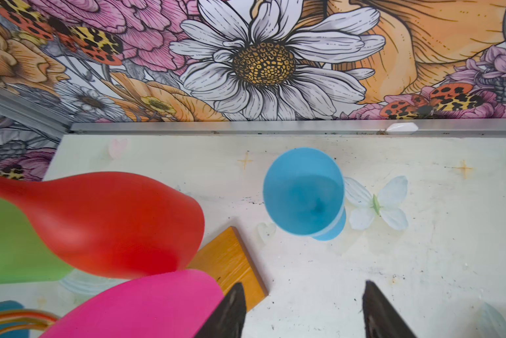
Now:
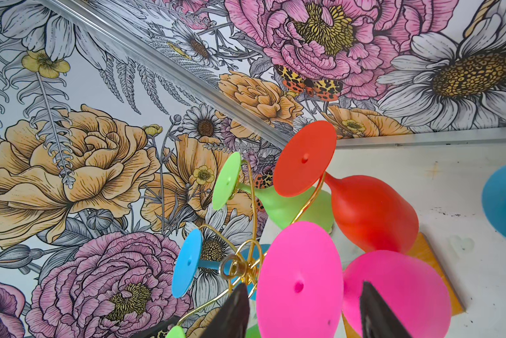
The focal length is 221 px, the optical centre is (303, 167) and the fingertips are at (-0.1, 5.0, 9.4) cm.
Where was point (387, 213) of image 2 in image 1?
[147, 223]
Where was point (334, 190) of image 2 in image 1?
[26, 204]
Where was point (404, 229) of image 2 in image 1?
[180, 237]
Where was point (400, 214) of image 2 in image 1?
[173, 219]
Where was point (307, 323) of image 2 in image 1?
out of view
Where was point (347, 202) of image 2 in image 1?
[63, 220]
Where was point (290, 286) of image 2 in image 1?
out of view
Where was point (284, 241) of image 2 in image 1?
out of view
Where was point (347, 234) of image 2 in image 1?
[81, 266]
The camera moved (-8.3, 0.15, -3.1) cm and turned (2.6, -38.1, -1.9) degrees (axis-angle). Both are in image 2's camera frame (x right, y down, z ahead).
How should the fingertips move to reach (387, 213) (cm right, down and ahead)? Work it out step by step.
Same point in image 1: (147, 223)
Lens distortion: small
Without the rotation = (147, 223) rotated by (-2.6, 38.1, 1.9) degrees = (312, 221)
Parallax in x = 312 - 387 = -75 px
Pixels from centre = 312 - 303 = 9 px
Depth = (focal length * move right - pixels from centre * move ahead) / parallax = (221 * (-8.3) - 9 * (-3.1)) / (-75) = (-1834.3 - (-27.9)) / (-75) = -1806.4 / (-75) = 24.1 cm
Right of the camera ~ 9.1 cm
Down from the camera ~ 4.6 cm
Offset = (right, down, depth) - fingertips = (9.1, 4.6, 24.1) - (-0.1, 5.0, 9.4) = (9.2, -0.4, 14.7) cm
Between the fingers? no
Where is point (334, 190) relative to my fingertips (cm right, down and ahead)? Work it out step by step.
Same point in image 1: (26, 204)
Lens distortion: small
Without the rotation = (26, 204) rotated by (-2.6, 38.1, 1.9) degrees = (249, 195)
Parallax in x = 249 - 334 = -85 px
Pixels from centre = 249 - 303 = -54 px
Depth = (focal length * move right - pixels from centre * move ahead) / parallax = (221 * (-8.3) - (-54) * (-3.1)) / (-85) = (-1834.3 - 167.4) / (-85) = -2001.7 / (-85) = 23.5 cm
Right of the camera ~ 3.3 cm
Down from the camera ~ 2.2 cm
Offset = (right, down, depth) - fingertips = (3.3, 2.2, 23.5) - (-0.1, 5.0, 9.4) = (3.4, -2.8, 14.1) cm
Between the fingers? no
